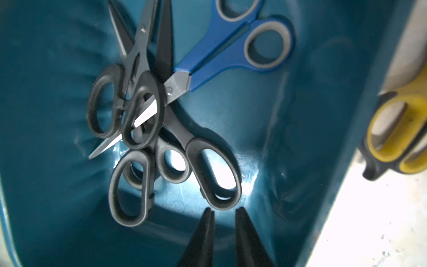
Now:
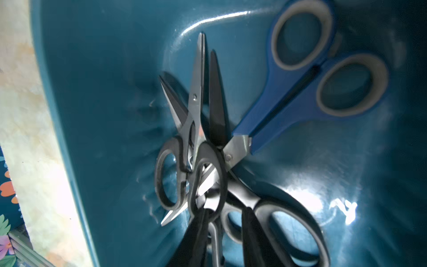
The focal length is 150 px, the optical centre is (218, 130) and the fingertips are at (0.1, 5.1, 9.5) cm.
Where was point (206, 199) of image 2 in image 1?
[142, 134]
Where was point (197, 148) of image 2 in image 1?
[138, 76]
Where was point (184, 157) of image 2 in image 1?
[123, 86]
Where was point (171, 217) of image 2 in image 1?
[101, 149]
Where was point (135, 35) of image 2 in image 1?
out of view
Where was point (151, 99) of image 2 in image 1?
[96, 20]
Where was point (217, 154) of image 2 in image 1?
[158, 85]
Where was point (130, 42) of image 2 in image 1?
out of view
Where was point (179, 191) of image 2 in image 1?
[113, 118]
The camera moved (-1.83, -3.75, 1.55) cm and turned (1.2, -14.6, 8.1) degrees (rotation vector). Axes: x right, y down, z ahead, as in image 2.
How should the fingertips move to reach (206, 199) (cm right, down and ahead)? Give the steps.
Match in image 1: (142, 134)
Lens distortion: small, but non-square pixels can throw off triangulation
Depth ≈ 11.2 cm
Right of the camera ≈ -0.9 cm
Down from the camera ≈ 4.8 cm
From the fingertips = (right, down, depth) - fingertips = (-0.9, 4.8, 11.2) - (0.1, 5.1, 9.5) = (-1.0, -0.3, 1.7) cm
Between the fingers? no
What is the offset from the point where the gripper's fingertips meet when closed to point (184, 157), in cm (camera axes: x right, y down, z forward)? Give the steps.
Match in image 1: (123, 86)
Lens distortion: small
With the camera's turn undone = (123, 86) rotated by (-1.2, 14.6, -8.1) degrees = (166, 104)
Disparity in y = 104 - 157 = -53 px
Pixels from centre = 104 - 130 = -26 px
Depth = (focal length × move down - pixels from centre × move ahead) / disparity = (150 × (-3.75) - (-26) × 1.55) / (-53) = (-562.5 - (-40.3)) / (-53) = -522.2 / (-53) = 9.9 cm
Right of the camera = (x - centre x) × depth / focal length = (184 - 218) × 9.9 / 150 = -2.2 cm
Down from the camera = (y - centre y) × depth / focal length = (157 - 130) × 9.9 / 150 = 1.8 cm
From the fingertips = (right, down, depth) - fingertips = (-2.2, 1.8, 9.9) - (0.1, 5.1, 9.5) = (-2.3, -3.3, 0.4) cm
Between the fingers? no
